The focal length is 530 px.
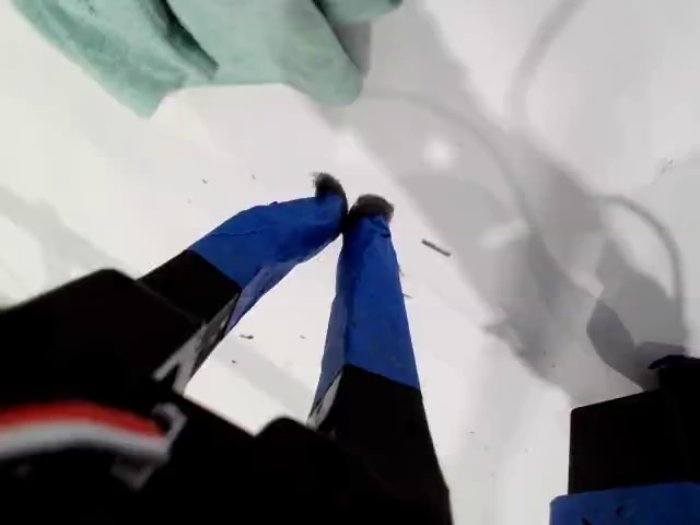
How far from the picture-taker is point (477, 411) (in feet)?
1.061

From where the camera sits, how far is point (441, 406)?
0.335m

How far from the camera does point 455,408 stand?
1.086 feet

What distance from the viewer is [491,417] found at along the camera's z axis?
1.045 ft

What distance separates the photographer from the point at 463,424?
13.09 inches
